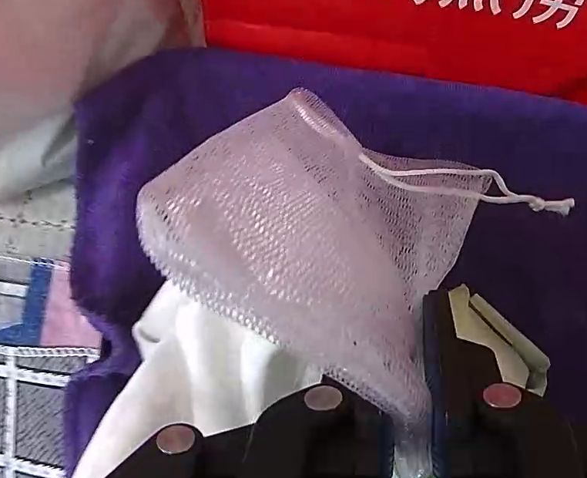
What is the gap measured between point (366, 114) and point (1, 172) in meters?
0.17

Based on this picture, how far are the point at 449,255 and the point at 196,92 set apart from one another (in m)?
0.13

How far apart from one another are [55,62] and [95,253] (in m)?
0.07

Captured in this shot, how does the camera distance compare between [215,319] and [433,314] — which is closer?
[433,314]

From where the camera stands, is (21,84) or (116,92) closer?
(21,84)

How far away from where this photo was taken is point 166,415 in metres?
0.13

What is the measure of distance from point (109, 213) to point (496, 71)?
181mm

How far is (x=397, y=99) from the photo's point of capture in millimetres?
203

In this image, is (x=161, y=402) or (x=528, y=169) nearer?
(x=161, y=402)

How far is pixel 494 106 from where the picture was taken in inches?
7.99

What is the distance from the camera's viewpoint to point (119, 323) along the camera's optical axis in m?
0.15

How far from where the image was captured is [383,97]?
0.20 meters

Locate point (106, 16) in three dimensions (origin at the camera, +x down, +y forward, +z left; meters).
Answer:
(-0.086, 0.170, 0.082)

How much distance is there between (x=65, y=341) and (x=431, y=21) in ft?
0.68

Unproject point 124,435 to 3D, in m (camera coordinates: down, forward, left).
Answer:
(0.059, 0.128, 0.053)

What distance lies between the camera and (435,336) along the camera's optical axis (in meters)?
0.10

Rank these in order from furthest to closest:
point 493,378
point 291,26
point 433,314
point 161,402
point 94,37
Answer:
1. point 291,26
2. point 94,37
3. point 161,402
4. point 433,314
5. point 493,378

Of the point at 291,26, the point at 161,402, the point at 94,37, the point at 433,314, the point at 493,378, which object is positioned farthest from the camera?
the point at 291,26

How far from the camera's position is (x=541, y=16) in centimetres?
16.4

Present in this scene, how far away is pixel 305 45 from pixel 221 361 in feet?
0.46

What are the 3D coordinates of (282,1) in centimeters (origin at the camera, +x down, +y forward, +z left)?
(-9.6, 17.9, 0.8)

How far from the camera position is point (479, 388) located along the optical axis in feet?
0.27

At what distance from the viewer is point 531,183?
0.22m
